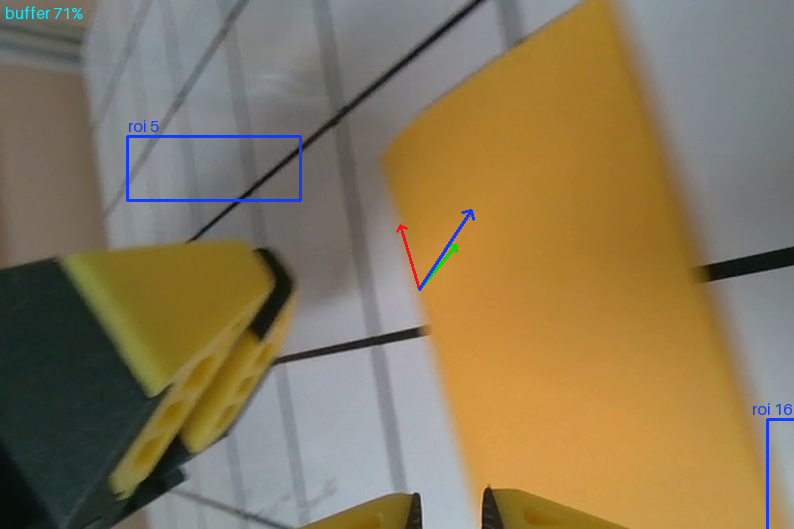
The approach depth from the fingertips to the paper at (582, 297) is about 2.9 inches.
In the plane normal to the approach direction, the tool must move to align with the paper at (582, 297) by 1.5 inches right and 0.3 inches up.
